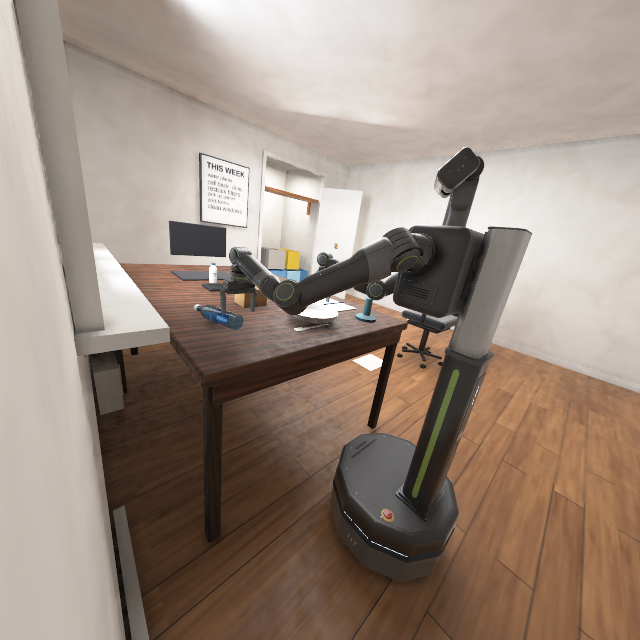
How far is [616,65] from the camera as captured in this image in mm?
1879

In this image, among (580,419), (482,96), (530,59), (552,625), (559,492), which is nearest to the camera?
(552,625)

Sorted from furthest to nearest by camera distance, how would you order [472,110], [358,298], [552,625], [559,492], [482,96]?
[358,298] → [472,110] → [482,96] → [559,492] → [552,625]

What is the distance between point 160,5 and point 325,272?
9.341 ft

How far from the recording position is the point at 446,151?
3911 mm

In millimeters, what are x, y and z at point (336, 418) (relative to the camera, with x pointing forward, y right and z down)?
(1799, 118, 703)

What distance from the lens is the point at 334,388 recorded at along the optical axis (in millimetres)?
2153

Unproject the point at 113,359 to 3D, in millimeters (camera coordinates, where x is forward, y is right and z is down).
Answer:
(1521, -1245, 238)

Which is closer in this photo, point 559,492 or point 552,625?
point 552,625

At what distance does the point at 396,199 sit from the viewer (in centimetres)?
479.9

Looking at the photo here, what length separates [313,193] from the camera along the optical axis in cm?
541.3

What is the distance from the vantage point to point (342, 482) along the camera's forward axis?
3.470 feet

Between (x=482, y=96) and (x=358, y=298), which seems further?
(x=358, y=298)

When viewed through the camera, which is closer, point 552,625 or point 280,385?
point 552,625

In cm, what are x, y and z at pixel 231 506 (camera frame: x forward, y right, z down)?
(114.5, -40.2, 84.7)

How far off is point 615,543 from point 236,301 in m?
2.248

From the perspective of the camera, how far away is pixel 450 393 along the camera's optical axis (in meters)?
0.823

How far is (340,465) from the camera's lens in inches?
44.43

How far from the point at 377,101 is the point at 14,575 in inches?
149.12

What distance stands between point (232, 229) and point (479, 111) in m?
3.604

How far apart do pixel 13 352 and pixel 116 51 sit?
416.1 cm

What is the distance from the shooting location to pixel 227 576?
3.010ft

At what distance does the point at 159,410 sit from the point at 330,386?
4.114ft
